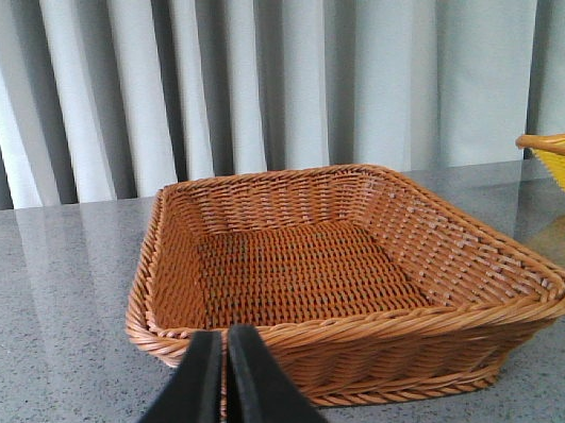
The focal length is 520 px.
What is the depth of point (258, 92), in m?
0.736
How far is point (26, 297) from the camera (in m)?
0.470
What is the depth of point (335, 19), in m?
0.736
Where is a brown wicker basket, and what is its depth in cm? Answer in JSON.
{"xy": [519, 286], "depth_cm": 30.8}
